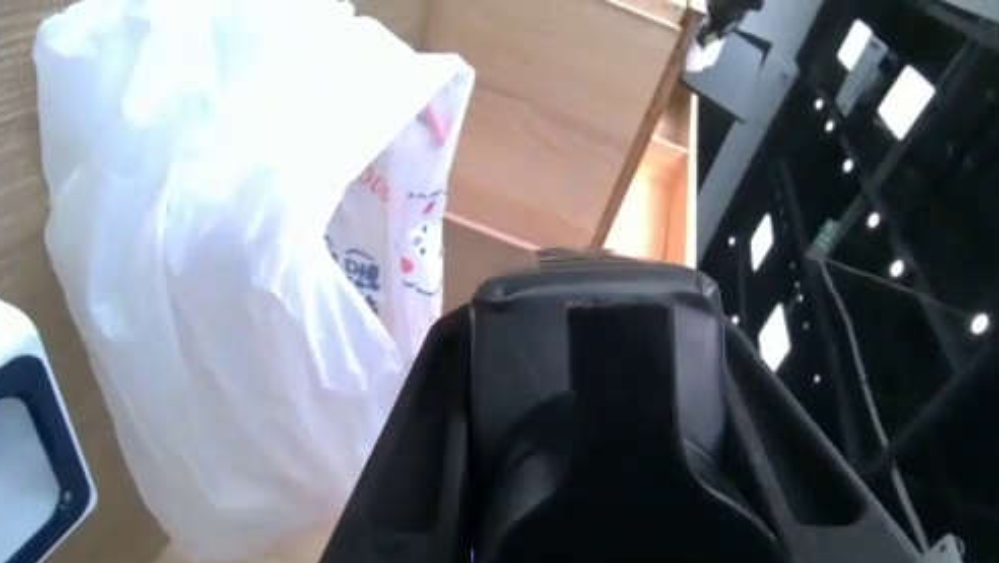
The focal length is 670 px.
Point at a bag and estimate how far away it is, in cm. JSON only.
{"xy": [250, 122], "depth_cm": 24.6}
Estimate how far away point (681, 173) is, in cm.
145.2
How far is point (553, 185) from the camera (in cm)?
74.7
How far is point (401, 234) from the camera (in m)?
0.388
